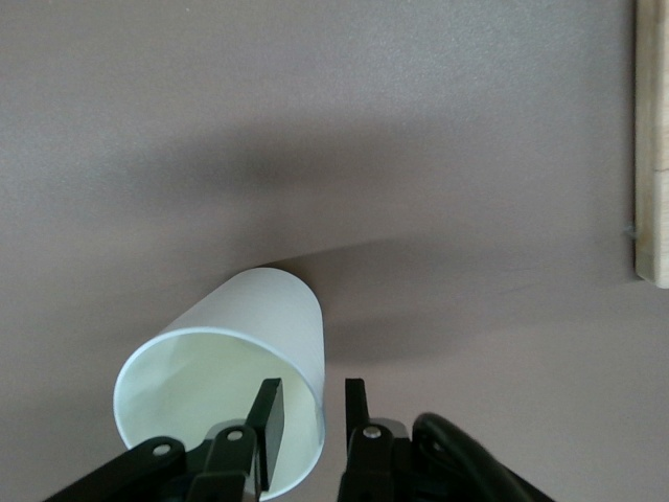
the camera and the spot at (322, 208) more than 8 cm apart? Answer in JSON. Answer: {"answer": true}
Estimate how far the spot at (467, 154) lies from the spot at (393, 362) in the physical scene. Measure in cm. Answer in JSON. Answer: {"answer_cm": 11.4}
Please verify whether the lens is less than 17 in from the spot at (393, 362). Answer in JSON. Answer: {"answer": true}
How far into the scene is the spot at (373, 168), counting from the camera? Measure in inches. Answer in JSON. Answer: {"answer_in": 7.4}
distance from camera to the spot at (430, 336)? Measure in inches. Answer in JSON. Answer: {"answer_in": 8.4}
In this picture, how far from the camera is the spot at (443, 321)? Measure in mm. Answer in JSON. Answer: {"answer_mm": 210}
